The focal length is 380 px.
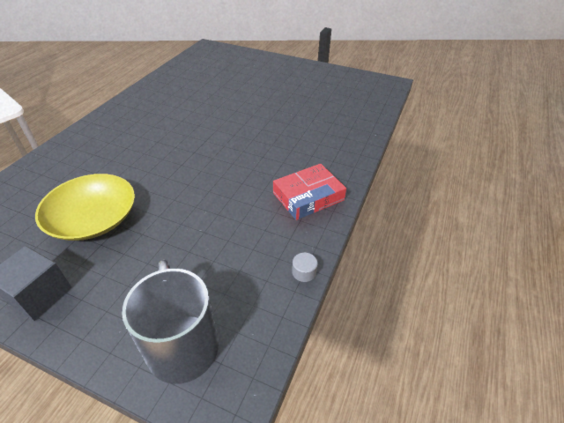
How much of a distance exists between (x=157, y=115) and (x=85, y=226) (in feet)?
0.99

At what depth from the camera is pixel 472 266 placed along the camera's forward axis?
1.66 m

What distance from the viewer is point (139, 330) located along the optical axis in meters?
0.39

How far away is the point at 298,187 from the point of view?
572 millimetres

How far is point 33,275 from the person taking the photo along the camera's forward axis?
423 millimetres

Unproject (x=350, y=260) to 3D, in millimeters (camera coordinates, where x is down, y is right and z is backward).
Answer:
(213, 298, -1675)

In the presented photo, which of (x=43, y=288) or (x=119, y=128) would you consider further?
(x=119, y=128)

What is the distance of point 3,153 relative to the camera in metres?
2.18

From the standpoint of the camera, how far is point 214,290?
1.553ft

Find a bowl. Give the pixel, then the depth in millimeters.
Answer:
(85, 207), 567 millimeters

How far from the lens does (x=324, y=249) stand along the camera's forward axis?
521 millimetres

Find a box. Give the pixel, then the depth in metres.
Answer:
[308, 191], 0.566 metres

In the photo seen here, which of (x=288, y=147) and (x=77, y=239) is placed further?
(x=288, y=147)

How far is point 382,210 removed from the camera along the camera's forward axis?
1.90 meters

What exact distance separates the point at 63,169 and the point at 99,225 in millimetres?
164

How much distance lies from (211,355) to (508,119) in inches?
107.41

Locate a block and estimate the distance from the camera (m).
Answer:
(31, 282), 0.418 m

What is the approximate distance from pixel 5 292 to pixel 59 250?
111mm

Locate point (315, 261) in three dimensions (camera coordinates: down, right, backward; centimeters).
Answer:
(6.2, 4.1, -48.0)

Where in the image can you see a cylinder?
[304,267]

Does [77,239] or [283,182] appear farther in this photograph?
[283,182]
